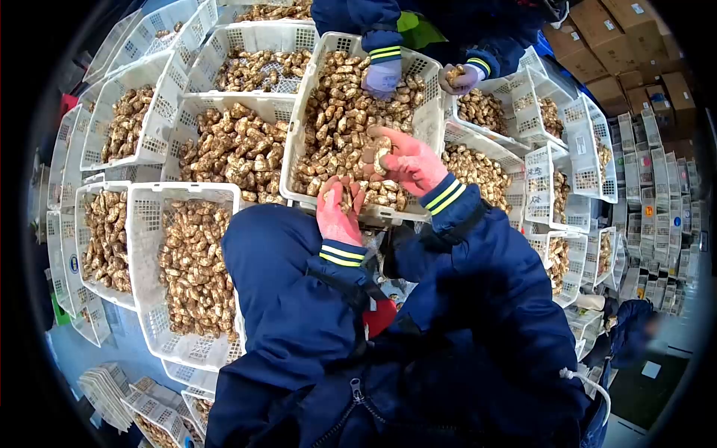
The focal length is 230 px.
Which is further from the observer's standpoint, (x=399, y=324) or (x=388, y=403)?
(x=399, y=324)

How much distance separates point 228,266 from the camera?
1.017ft

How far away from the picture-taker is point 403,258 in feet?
2.189

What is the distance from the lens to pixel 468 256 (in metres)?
0.325

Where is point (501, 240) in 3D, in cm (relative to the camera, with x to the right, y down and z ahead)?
(18.1, 2.4, 29.6)

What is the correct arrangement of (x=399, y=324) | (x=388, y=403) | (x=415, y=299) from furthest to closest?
(x=415, y=299) → (x=399, y=324) → (x=388, y=403)

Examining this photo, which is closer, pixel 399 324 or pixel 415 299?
pixel 399 324

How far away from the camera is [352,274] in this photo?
0.326 metres

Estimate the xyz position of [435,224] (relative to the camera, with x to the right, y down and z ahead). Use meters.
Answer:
(0.093, 0.001, 0.346)

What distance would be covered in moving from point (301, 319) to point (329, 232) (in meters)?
0.136

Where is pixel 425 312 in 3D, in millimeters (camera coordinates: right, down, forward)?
(107, 190, 457)

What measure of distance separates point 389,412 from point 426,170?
0.292 metres

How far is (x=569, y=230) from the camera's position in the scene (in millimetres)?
711

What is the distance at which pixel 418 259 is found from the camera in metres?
0.603

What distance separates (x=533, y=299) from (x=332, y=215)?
0.328m

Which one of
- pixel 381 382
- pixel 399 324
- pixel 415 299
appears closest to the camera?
pixel 381 382

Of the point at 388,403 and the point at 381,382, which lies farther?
the point at 381,382

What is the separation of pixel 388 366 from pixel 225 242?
297mm

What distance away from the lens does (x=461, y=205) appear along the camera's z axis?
12.07 inches

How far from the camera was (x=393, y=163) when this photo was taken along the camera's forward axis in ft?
1.060

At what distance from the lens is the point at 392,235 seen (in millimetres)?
807

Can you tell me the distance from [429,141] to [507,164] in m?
0.553

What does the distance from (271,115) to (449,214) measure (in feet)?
2.158
